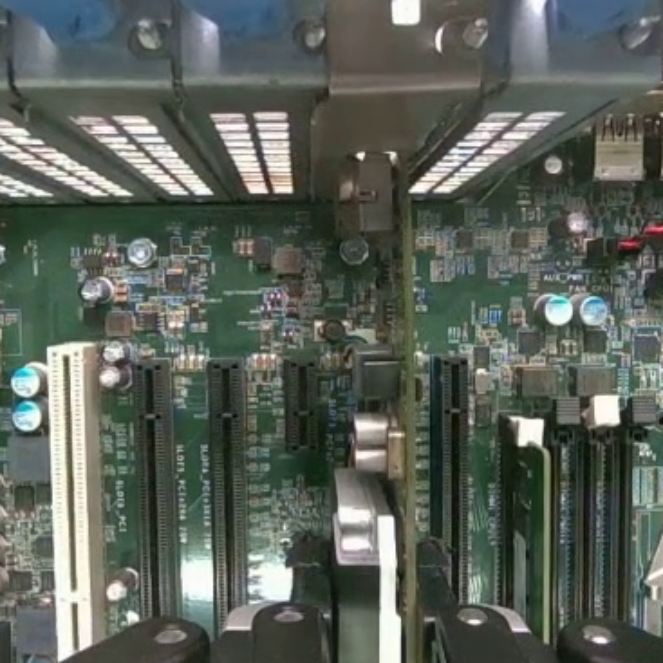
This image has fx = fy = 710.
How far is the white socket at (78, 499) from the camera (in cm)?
18.8
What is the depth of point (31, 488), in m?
0.198
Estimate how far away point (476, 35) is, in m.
0.089
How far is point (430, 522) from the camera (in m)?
0.200
